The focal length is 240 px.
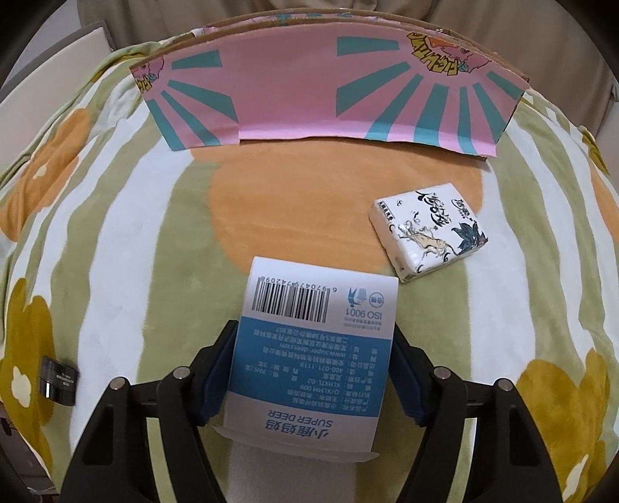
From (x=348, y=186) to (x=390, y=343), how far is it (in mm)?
99

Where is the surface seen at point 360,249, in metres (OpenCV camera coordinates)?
(0.028, -0.006, 0.125)

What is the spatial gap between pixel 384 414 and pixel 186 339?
0.350 ft

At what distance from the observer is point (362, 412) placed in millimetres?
80

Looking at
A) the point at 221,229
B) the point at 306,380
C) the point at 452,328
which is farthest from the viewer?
the point at 221,229

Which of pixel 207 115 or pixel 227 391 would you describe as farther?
pixel 207 115

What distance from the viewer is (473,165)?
15.5 cm

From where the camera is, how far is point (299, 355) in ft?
0.278

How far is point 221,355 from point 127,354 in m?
0.079

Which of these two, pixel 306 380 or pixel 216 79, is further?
pixel 216 79

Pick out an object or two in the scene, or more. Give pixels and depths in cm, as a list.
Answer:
- small white tissue pack (427, 230): 10.9 cm

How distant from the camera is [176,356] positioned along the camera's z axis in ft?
0.336

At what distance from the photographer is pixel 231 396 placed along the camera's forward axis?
0.083 meters

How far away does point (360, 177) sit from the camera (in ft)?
0.491

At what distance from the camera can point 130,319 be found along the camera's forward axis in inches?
4.38

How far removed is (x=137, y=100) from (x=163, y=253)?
37.7 cm

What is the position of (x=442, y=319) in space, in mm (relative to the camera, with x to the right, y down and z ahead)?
(69, 31, 106)

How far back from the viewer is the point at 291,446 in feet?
0.250
